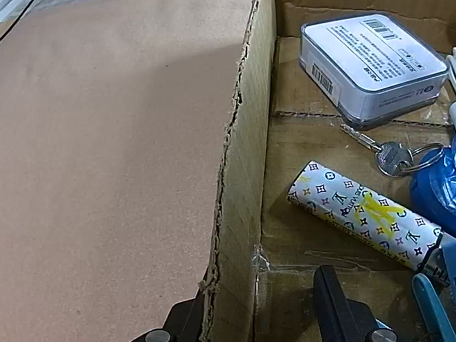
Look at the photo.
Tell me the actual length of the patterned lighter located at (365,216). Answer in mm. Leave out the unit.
65
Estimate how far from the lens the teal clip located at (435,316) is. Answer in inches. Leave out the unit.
4.2
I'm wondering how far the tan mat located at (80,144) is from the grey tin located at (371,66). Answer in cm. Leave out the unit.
17.2
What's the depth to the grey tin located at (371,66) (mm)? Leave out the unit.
158
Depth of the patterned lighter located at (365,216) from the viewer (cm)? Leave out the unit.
13.3
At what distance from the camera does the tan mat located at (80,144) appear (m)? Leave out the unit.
0.176
